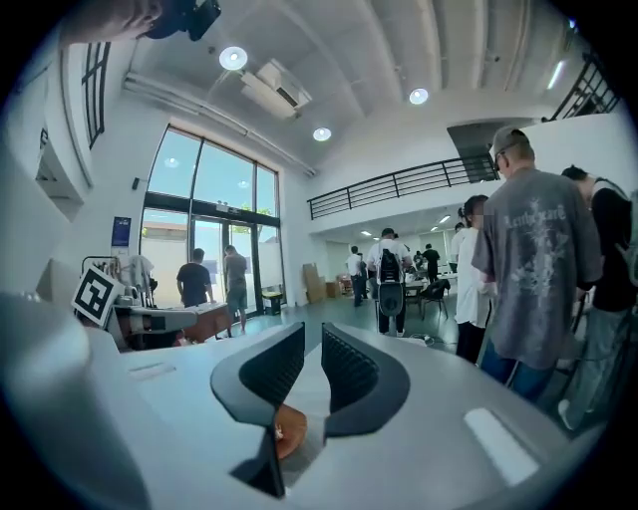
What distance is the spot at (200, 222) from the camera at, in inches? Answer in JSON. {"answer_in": 106}
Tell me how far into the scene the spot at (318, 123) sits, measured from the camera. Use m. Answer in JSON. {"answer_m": 4.15}
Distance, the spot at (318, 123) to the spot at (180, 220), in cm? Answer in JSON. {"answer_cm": 491}
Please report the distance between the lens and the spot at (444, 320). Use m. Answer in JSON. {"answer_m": 2.00}
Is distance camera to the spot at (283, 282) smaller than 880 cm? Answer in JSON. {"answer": true}
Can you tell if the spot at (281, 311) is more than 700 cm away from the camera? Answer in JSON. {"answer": false}
